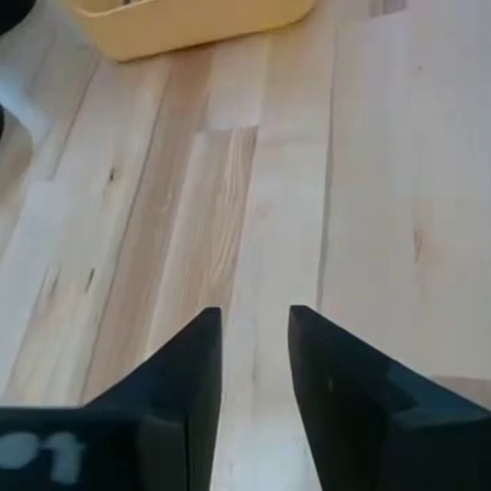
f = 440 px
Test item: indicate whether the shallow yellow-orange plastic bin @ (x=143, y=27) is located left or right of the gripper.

left

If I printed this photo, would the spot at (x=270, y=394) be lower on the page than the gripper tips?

yes

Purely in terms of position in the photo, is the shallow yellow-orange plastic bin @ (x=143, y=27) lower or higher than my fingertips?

higher

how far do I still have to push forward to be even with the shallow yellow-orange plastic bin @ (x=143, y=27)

about 0.263 metres

